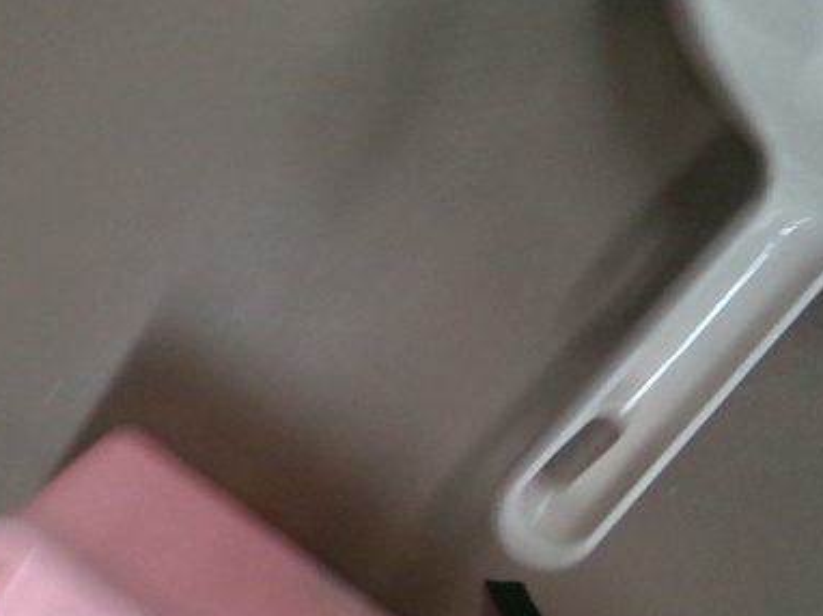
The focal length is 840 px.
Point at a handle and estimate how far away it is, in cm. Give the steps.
Position in the image: (610, 444)
Edges: (513, 553), (813, 217)
Span in pixels = √((813 − 513)² + (553 − 217)²) = 450 px
Real span ≈ 16.3 cm
Depth = focal length × real span / span in pixels = 840 × 16.3 / 450 = 30.4 cm
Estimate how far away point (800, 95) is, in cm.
26.1
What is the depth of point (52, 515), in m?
0.287
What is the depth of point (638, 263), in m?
0.295
